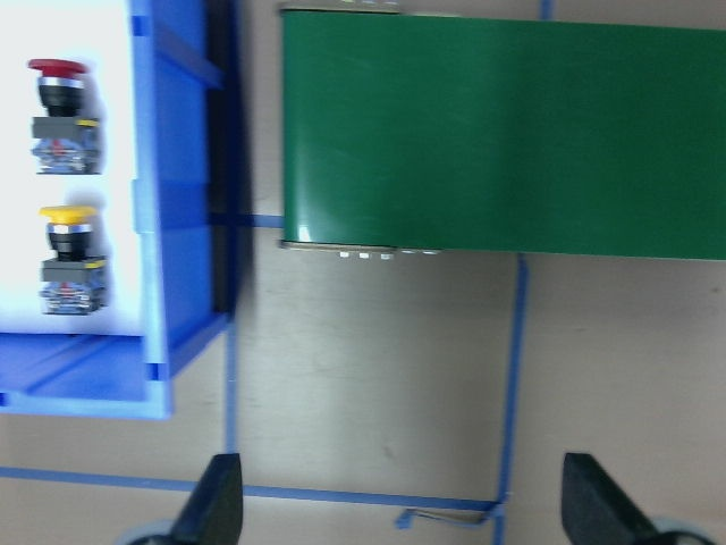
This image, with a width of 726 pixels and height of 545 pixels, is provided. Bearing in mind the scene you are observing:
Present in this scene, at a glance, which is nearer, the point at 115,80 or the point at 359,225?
the point at 359,225

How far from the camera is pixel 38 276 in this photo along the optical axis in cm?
40.7

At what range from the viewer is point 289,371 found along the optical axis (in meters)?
0.451

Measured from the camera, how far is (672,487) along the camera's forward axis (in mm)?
462

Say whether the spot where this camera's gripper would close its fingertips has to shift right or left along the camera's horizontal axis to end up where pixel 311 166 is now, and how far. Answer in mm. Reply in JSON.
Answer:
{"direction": "left", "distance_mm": 49}

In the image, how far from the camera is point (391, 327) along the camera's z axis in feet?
1.458

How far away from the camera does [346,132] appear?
0.351m

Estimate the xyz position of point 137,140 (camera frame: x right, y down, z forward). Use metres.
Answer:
(-0.124, -0.073, 0.285)

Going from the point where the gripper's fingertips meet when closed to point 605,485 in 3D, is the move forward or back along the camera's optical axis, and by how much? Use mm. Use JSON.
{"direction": "back", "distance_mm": 36}

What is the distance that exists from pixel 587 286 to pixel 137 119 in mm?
355

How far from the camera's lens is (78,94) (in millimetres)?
367

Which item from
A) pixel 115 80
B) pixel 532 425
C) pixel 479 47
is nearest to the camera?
pixel 479 47

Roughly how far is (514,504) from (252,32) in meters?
0.453

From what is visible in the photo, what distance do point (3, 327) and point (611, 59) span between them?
0.486 meters

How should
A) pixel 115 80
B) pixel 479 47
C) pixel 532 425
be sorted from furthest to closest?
pixel 532 425 → pixel 115 80 → pixel 479 47

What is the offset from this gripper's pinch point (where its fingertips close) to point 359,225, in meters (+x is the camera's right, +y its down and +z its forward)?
(-0.017, -0.091, 0.200)

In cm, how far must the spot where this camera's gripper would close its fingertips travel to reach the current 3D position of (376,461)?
32.0

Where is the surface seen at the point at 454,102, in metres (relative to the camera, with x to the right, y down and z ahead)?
(0.058, -0.114, 0.348)

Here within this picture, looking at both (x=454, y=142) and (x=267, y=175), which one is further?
(x=267, y=175)

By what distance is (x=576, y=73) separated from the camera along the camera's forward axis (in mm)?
345

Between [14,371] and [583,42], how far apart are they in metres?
0.427

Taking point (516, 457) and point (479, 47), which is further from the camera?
point (516, 457)

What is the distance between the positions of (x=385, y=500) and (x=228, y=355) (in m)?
0.188

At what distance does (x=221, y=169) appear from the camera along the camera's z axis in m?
0.423

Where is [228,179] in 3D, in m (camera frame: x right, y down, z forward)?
(-0.111, -0.076, 0.425)

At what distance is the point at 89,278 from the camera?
14.98 inches

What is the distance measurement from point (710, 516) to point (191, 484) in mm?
463
